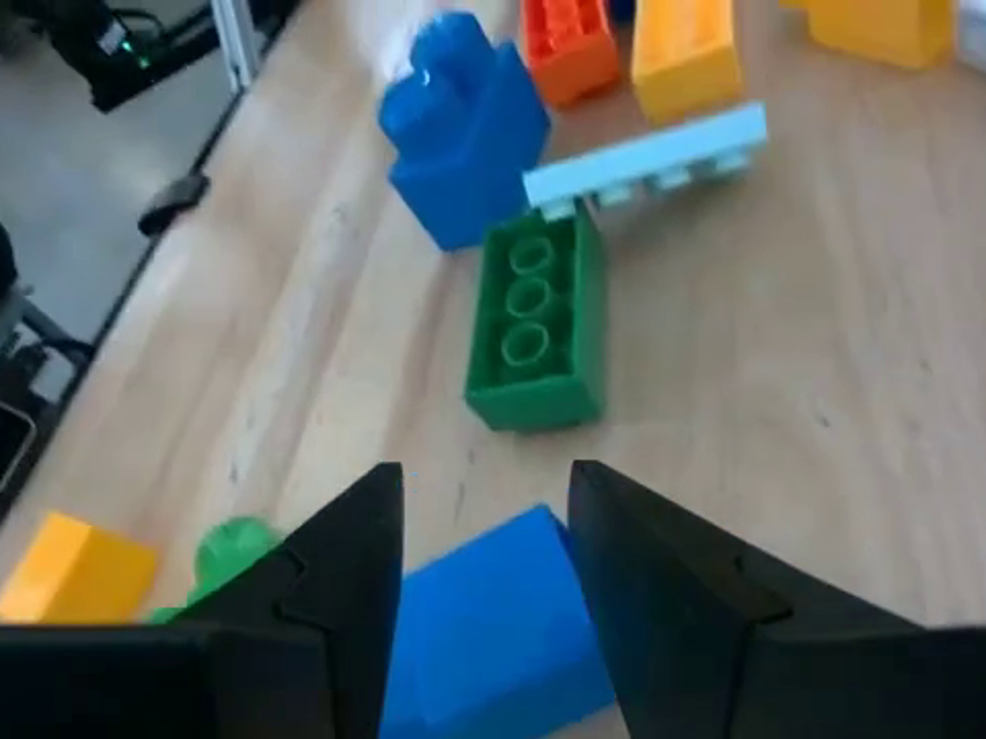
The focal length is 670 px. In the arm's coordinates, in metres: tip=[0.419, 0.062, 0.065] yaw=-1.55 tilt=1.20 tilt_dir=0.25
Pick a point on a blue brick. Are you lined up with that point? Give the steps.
Blue brick: at (483, 629)
Where the gripper would land if lowered straight down: (557, 566)
Gap right in the picture: about -0.017 m
Gap up in the picture: about -0.009 m
Picture right, in the arm's axes = (cos(yaw), sin(yaw)) = (cos(-1.55), sin(-1.55)) = (0.021, -1.000)
Picture up, in the arm's axes = (-sin(yaw), cos(yaw)) = (1.000, 0.021)
Move = gap right * picture right + gap up * picture up = -0.017 * (0.021, -1.000) + (-0.009) * (1.000, 0.021) = (-0.009, 0.017) m
New position = tip + move = (0.419, 0.062) + (-0.009, 0.017) = (0.410, 0.079) m
Length of the move = sqrt((-0.009)^2 + 0.017^2) = 0.019 m
Lined up (within 0.02 m)? 0.019 < 0.02, so yes
